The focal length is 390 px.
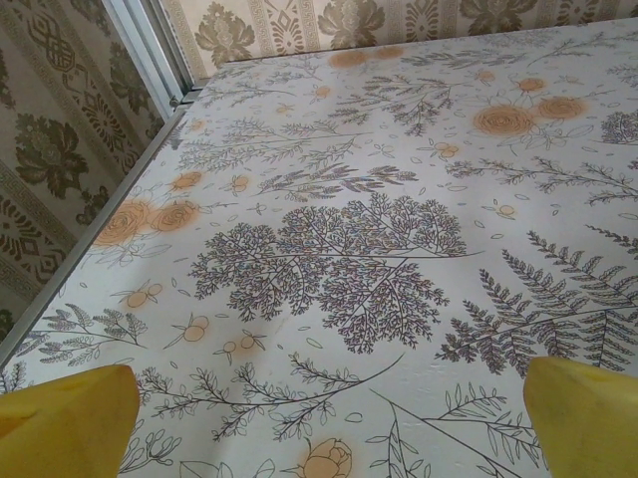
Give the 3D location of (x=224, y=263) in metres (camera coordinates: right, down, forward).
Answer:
(-0.058, 0.014, 0.229)

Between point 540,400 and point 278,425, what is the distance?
108mm

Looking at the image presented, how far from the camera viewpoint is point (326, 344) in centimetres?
18.3

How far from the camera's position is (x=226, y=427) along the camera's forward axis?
164mm

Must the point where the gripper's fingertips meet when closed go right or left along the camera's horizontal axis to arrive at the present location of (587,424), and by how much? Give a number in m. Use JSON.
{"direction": "right", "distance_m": 0.048}

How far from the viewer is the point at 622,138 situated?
9.58 inches

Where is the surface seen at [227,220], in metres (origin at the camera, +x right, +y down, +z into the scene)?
(-0.062, -0.013, 0.255)

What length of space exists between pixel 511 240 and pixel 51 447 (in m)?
0.205

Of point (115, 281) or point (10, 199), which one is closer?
point (115, 281)

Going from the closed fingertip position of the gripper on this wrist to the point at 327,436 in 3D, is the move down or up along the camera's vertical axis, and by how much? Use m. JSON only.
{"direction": "down", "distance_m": 0.045}

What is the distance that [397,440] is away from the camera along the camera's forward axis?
0.491 feet

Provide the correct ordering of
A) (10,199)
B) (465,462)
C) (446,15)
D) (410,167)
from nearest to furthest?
1. (465,462)
2. (410,167)
3. (10,199)
4. (446,15)

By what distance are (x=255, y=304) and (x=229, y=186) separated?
108 mm

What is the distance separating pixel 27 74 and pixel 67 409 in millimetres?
342

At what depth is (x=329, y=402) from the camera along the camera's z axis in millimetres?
164

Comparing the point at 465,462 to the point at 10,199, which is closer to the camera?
the point at 465,462

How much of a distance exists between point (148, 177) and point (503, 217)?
0.849 ft

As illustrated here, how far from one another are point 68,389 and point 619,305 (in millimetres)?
206

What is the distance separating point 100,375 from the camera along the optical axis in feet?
0.275

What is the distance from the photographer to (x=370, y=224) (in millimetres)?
230

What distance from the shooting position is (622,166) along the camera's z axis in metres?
0.227

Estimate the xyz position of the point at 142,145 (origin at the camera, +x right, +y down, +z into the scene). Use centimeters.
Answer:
(-20.3, -10.6, 43.4)

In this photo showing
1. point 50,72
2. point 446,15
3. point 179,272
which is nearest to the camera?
point 179,272

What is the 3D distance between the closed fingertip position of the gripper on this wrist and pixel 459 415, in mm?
86

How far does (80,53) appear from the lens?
0.355m

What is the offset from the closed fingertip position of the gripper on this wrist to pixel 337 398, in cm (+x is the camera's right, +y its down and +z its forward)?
(0.5, 3.3, 7.1)

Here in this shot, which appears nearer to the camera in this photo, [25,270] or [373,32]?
[25,270]
